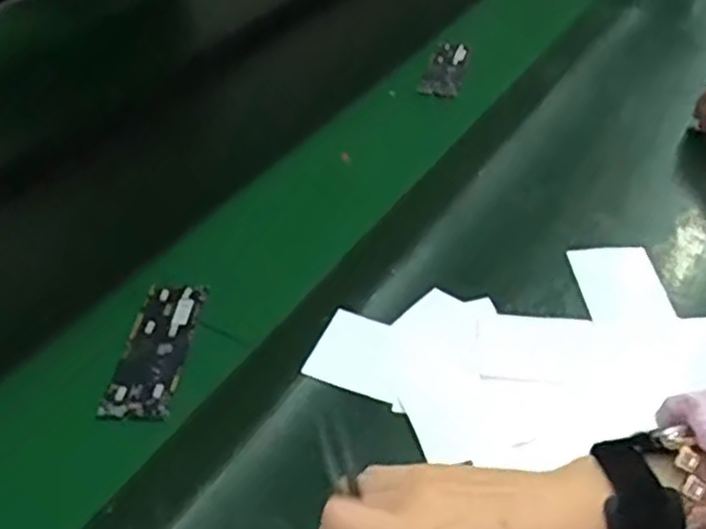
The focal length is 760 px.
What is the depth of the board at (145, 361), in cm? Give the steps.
Edges: (178, 286), (132, 419)
Real size ≈ 9.7 cm
Size in pixels = √((178 − 132)² + (419 − 286)²) = 141 px
Depth = focal length × real size ÷ size in pixels = 760 × 9.7 ÷ 141 = 52.3 cm
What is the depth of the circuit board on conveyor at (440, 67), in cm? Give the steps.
Edges: (453, 43), (436, 97)
Real size ≈ 6.2 cm
Size in pixels = √((453 − 436)² + (97 − 43)²) = 57 px
Depth = focal length × real size ÷ size in pixels = 760 × 6.2 ÷ 57 = 82.7 cm
